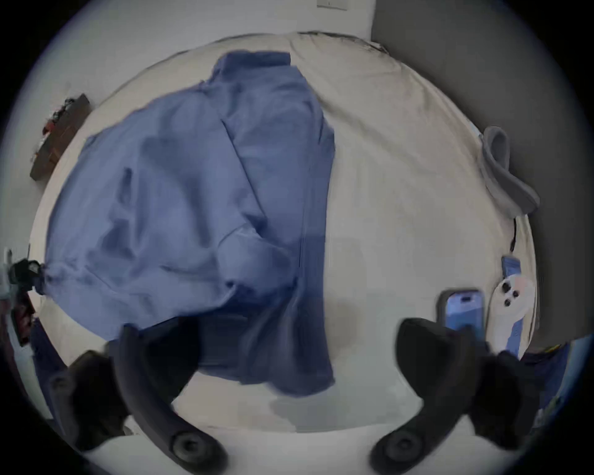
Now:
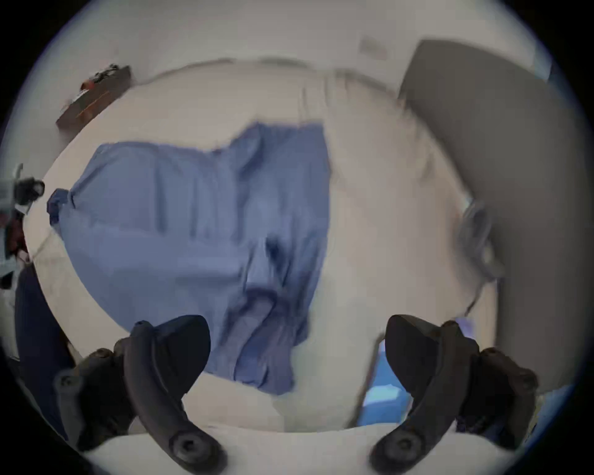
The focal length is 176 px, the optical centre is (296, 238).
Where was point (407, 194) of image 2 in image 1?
[416, 122]
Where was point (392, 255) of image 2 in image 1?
[424, 192]
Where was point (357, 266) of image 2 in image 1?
[387, 212]
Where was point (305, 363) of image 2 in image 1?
[348, 363]
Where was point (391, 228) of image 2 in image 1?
[412, 159]
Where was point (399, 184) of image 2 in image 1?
[403, 113]
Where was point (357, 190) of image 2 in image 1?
[358, 121]
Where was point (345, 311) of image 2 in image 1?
[387, 278]
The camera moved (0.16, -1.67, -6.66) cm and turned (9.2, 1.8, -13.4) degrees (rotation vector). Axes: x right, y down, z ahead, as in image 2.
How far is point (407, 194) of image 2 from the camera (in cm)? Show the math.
Match in image 1: (416, 122)
Lens distortion: too large to triangulate
Depth: about 30.3 cm
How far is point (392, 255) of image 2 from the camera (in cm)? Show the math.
Match in image 1: (424, 192)
Lens distortion: too large to triangulate
Depth: about 23.2 cm
